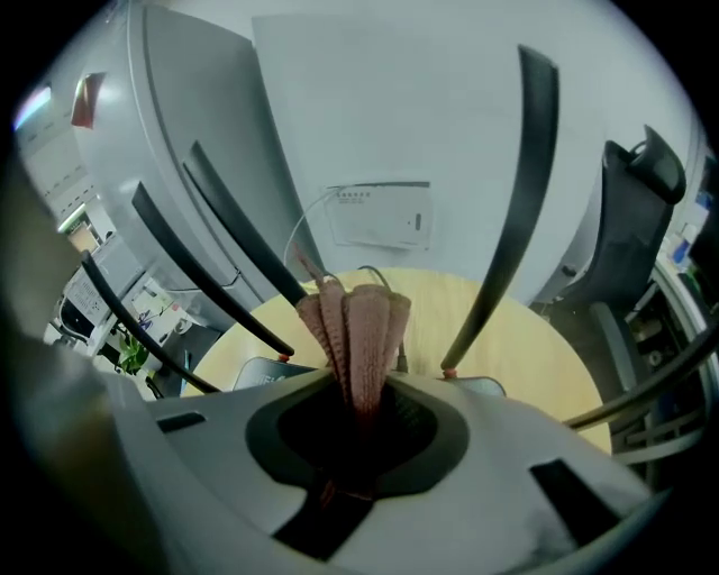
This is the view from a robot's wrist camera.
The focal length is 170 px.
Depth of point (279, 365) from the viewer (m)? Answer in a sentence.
Point (279, 365) sits 0.145m from the camera.

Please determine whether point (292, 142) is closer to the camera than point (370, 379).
Nope.

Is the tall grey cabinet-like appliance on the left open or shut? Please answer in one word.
Shut

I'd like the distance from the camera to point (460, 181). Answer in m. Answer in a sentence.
Measured from the camera, point (460, 181) is 0.341m away.

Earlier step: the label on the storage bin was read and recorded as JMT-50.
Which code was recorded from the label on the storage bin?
JMT-50

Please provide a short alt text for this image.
Fisheye view of a gripper with a bunched brownish cloth above a round wooden table in an office.

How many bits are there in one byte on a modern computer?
Eight bits

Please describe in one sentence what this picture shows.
A wide-angle view from a grey gripper shows a bunched pinkish-brown cloth in front of a round wooden table, with long black antenna-like strips around it, a grey appliance on the left and a black office chair on the right.

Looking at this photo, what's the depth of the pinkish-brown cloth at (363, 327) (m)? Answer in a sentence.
Measured from the camera, the pinkish-brown cloth at (363, 327) is 0.088m away.

